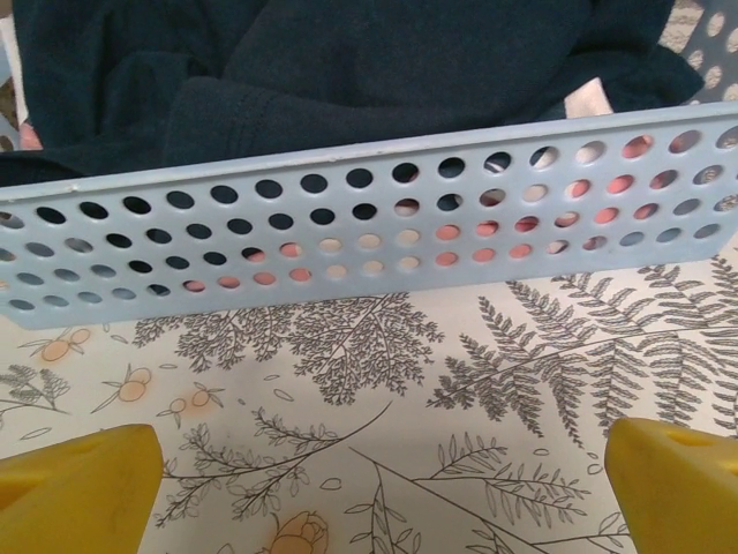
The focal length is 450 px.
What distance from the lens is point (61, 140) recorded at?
19.4 cm

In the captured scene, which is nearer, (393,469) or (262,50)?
(393,469)

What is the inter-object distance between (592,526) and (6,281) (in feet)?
0.76

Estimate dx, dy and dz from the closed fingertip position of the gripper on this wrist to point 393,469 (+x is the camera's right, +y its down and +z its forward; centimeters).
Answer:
(0.5, 3.1, 5.8)

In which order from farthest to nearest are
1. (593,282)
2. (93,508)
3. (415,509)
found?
(593,282) → (415,509) → (93,508)

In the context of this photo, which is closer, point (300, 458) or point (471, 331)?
point (300, 458)

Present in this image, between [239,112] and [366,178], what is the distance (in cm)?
4.9

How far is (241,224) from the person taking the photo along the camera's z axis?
0.16 metres

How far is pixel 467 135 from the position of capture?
0.13m

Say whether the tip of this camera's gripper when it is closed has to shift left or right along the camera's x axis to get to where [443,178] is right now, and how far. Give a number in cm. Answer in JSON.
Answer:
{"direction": "right", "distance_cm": 2.1}

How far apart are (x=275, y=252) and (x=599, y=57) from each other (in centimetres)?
14.0

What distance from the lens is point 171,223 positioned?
0.15m

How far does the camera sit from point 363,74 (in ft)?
0.54

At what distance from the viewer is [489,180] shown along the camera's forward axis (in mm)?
146

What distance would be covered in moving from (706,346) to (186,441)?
0.652 ft

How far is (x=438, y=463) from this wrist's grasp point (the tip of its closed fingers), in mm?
68

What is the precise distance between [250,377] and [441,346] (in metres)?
0.08

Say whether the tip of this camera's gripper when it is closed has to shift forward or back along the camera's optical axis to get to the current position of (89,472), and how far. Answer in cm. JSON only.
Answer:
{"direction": "back", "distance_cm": 2.0}

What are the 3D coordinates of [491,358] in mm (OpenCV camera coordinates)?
(46, 31, 175)

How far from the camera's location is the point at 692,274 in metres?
0.19

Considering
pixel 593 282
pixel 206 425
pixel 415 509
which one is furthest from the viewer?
pixel 593 282

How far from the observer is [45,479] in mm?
70

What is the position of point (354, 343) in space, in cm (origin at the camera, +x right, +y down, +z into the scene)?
(-0.8, 2.7, 18.5)

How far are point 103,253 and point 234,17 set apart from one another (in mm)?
128

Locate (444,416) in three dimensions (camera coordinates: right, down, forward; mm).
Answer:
(26, 50, 162)

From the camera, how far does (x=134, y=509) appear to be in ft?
0.28

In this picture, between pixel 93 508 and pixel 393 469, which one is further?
pixel 393 469
